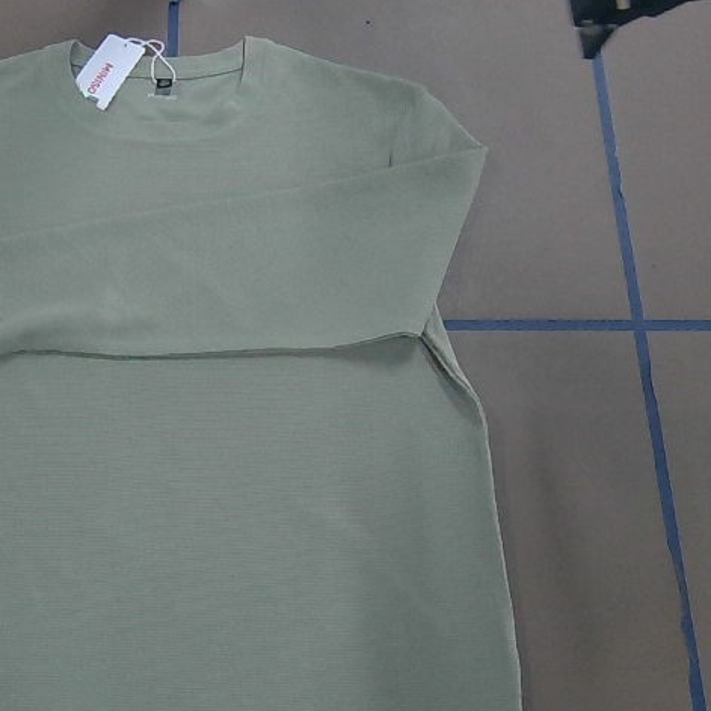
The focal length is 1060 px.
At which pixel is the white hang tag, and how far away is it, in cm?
(112, 64), 98.4 cm
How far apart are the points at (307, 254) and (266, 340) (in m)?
0.093
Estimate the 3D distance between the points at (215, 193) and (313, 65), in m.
0.169
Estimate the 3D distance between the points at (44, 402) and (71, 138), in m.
0.266
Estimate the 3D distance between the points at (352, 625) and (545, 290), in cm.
34.4
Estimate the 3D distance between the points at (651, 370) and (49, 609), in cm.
53.8
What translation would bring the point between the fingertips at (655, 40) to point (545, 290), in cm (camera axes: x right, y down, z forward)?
1.0, 12.2, 24.3
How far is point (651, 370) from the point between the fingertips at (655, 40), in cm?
30.8
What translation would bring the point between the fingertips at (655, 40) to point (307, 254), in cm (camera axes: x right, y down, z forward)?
-19.5, 8.9, 25.1
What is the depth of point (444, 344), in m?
0.886
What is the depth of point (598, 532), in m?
0.838
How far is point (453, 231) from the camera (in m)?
0.918
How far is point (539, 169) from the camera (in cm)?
96.3
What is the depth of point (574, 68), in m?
0.997
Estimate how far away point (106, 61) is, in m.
0.986
